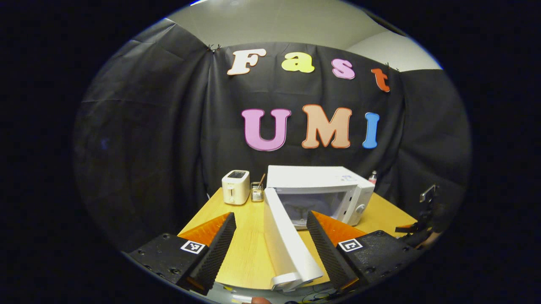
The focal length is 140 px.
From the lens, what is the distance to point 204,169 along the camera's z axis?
0.875 metres

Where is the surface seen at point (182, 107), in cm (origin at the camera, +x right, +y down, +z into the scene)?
(-52.0, -32.1, 63.6)

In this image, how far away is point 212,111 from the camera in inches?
32.48

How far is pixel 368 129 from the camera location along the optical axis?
30.21 inches

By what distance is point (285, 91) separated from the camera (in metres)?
0.782

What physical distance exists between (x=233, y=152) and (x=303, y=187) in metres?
0.610

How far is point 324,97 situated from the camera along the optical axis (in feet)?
2.515

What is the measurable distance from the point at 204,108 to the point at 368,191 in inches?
41.70

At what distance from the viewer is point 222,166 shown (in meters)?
0.904

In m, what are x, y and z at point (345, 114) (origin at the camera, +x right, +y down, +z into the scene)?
(0.502, -0.308, 0.764)

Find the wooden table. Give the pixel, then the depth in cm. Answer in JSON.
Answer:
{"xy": [247, 236], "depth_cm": 42.4}

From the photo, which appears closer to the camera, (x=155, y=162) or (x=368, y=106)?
(x=155, y=162)

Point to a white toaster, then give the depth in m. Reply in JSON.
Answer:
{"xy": [236, 187], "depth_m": 0.630}

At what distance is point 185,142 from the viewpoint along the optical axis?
2.328 feet

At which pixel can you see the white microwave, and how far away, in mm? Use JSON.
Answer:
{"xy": [334, 190], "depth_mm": 414}

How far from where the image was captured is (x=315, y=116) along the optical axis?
30.84 inches

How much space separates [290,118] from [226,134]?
1.403ft

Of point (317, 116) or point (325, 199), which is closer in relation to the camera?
point (325, 199)

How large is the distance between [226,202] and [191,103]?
2.362ft

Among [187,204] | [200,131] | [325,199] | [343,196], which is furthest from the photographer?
[200,131]

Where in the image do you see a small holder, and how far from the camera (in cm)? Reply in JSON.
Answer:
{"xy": [256, 192], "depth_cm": 73.5}
